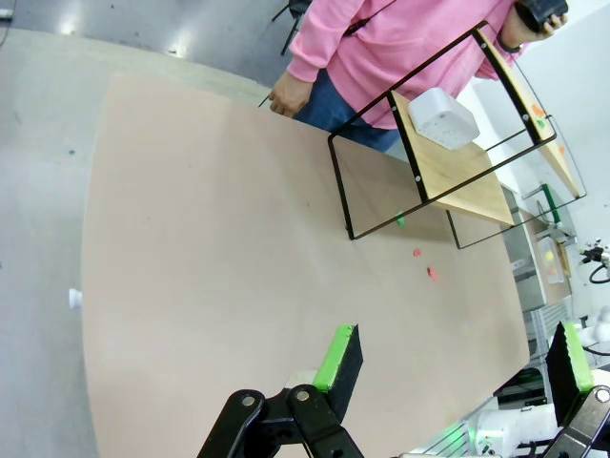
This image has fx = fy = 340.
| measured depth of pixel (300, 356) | 50.5 centimeters |
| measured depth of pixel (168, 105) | 50.0 centimeters |
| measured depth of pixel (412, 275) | 71.9 centimeters |
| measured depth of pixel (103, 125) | 39.5 centimeters |
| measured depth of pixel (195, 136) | 51.9 centimeters |
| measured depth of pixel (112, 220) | 37.1 centimeters |
